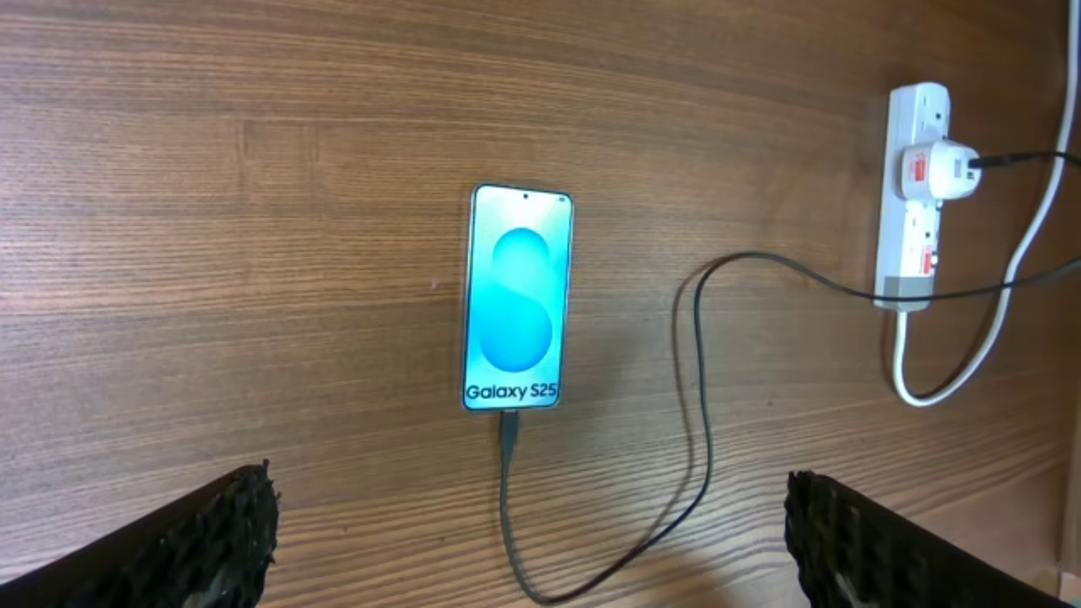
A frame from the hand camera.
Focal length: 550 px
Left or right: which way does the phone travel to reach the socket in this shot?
right
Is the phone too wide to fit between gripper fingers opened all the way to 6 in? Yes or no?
no
